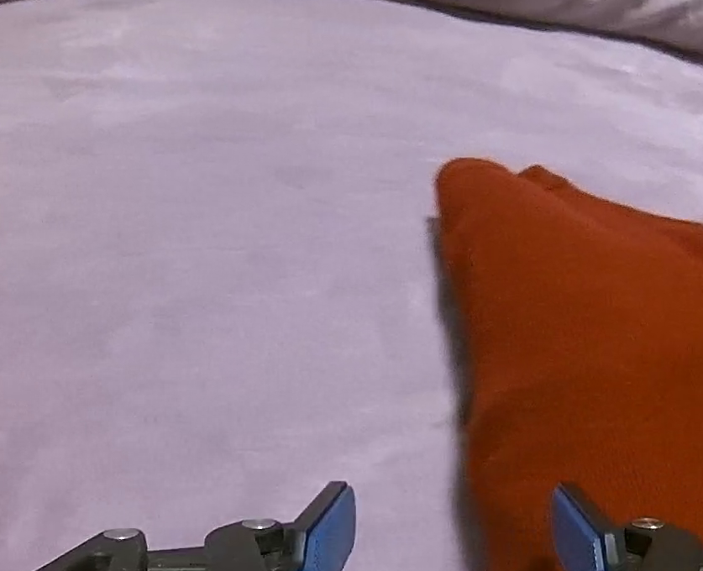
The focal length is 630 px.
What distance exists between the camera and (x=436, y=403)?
27.5cm

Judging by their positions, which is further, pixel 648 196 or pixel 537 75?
pixel 537 75

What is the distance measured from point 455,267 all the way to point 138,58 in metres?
0.41

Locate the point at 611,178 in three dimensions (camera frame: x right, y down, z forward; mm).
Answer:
(194, -85, 448)

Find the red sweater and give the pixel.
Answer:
[658,360]

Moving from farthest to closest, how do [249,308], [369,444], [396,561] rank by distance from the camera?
[249,308] > [369,444] > [396,561]

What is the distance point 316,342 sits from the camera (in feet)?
0.98

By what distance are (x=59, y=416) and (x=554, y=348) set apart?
0.21 meters

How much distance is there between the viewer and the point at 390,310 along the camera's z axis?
318mm

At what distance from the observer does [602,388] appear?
218 millimetres

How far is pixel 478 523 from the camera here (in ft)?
0.75

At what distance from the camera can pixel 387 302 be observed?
1.059 feet

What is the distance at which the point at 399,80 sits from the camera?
21.20 inches

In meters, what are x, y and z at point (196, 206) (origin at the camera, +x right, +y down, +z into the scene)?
(-0.094, -0.048, 0.374)

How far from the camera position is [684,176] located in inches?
18.38

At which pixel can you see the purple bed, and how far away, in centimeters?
[112,294], 31.4 centimeters

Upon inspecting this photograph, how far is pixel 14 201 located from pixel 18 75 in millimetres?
229

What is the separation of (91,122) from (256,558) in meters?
0.44

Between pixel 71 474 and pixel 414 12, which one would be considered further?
pixel 414 12
